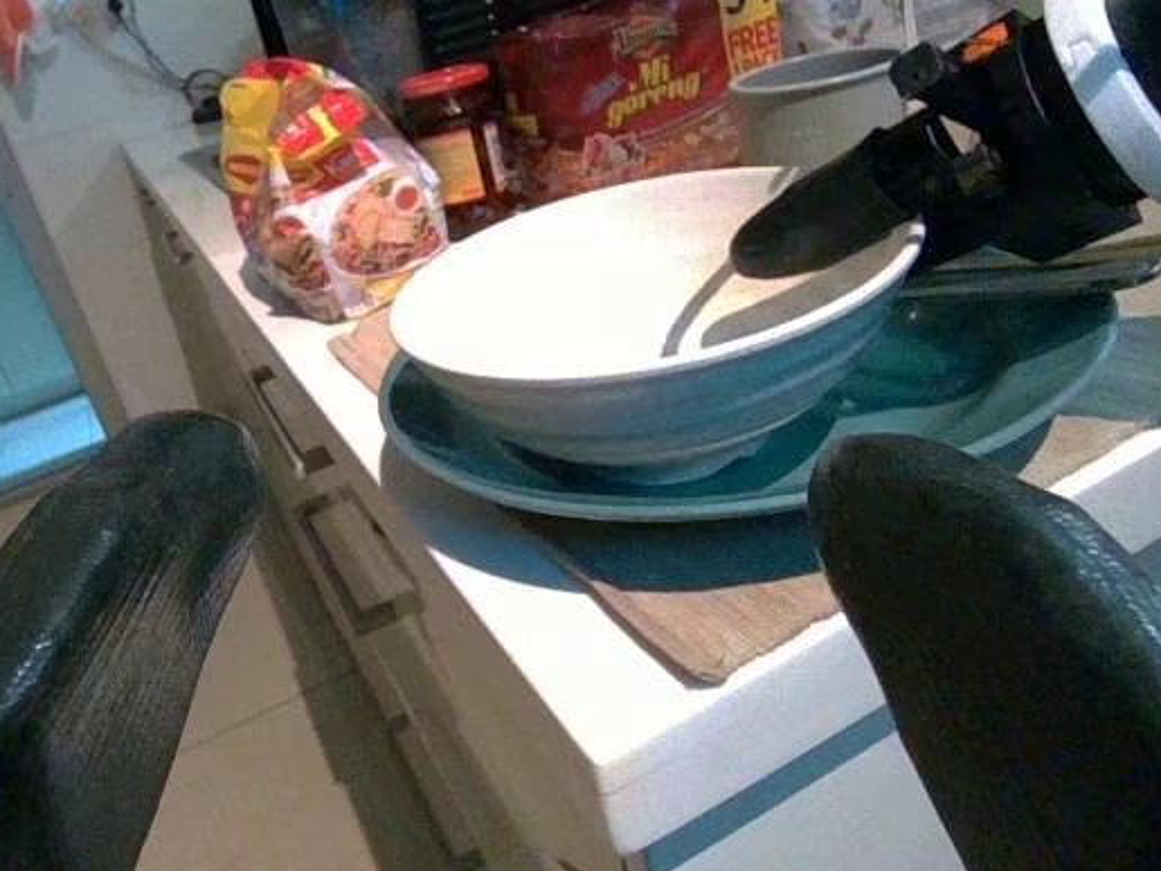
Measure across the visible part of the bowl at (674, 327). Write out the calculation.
Physical size ~ 12.5 cm
Edges: (433, 381), (901, 277)
Size in pixels = sqrt((901 - 433)**2 + (381 - 277)**2) = 479 px
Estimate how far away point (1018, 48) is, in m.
0.216
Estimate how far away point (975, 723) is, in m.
0.074
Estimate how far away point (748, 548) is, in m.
0.242
